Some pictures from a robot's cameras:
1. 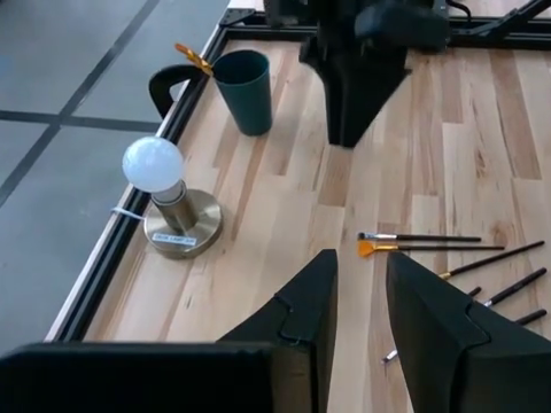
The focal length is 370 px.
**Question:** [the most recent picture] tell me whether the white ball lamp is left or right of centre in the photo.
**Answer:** Left

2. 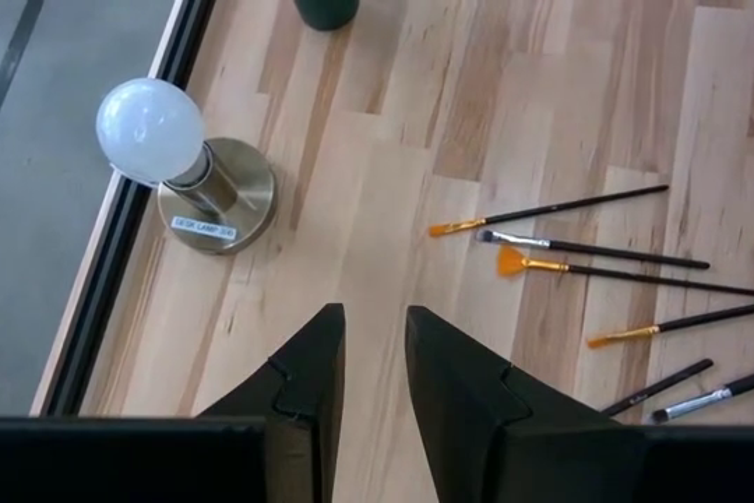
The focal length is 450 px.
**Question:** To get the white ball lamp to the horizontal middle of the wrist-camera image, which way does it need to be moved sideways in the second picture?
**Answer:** Right

